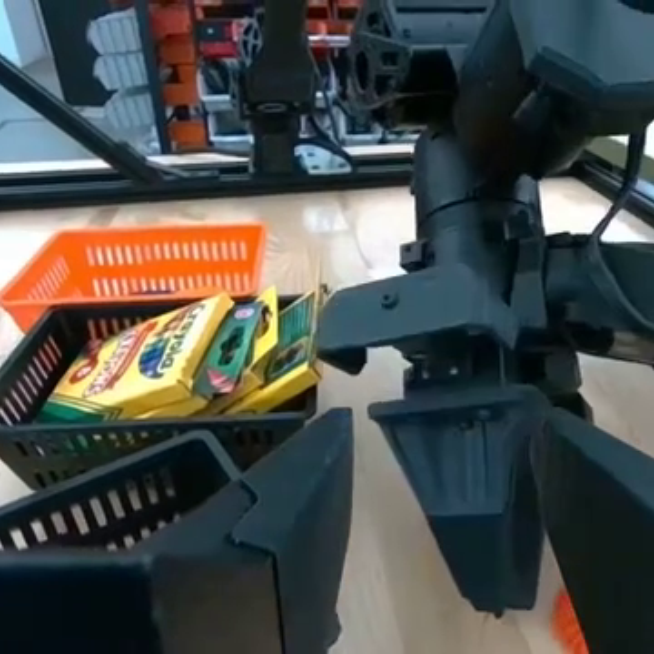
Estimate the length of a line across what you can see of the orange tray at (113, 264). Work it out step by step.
Real span ≈ 17.1 cm
Edge pixels: (4, 287), (264, 245)
Apparent span = √((264 - 4)² + (287 - 245)²) = 263 px
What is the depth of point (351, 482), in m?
0.10
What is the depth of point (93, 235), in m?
0.43
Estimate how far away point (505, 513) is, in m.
0.20
